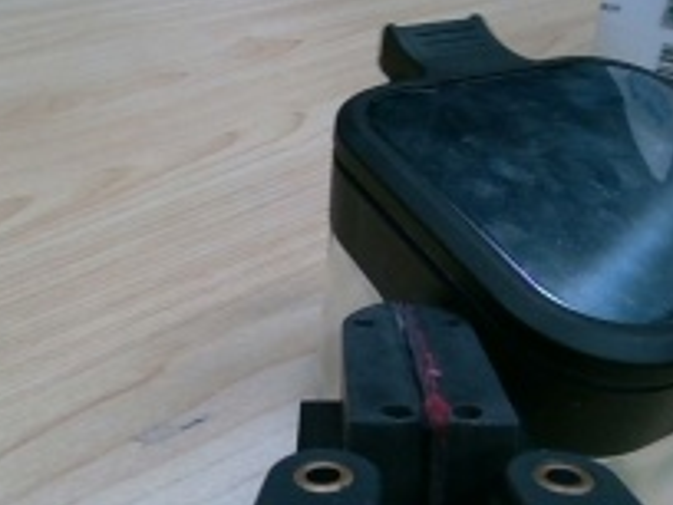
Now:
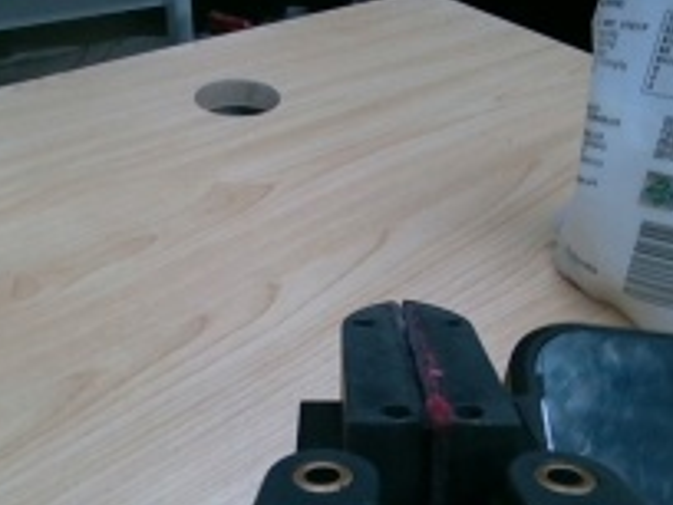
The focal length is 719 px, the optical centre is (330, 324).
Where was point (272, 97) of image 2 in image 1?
out of view
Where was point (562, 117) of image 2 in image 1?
[586, 4]
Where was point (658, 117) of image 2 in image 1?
out of view
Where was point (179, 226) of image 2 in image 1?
[210, 66]
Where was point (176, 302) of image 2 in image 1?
[207, 120]
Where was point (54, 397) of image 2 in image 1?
[90, 184]
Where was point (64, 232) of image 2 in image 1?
[99, 65]
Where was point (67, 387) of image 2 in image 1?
[102, 177]
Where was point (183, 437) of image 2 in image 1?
[213, 219]
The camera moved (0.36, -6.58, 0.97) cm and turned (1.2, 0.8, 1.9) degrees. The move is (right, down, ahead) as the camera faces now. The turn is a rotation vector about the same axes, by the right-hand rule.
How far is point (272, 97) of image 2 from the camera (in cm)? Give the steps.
Same point in image 1: out of view, so can't triangulate
Depth ≈ 42.1 cm
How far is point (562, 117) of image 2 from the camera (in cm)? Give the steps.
Same point in image 1: (586, 4)
Lens distortion: small
With the camera's turn undone = (586, 4) rotated by (-1.2, -0.8, -1.9) degrees = (562, 15)
Shift in y = 15 - 117 = -102 px
Pixels from centre = 15 - 324 = -309 px
Depth = (focal length · move down - pixels from centre · move ahead) / shift = (719 · (-6.58) - (-309) · 0.97) / (-102) = (-4731.02 - (-299.73)) / (-102) = -4431.29 / (-102) = 43.4 cm
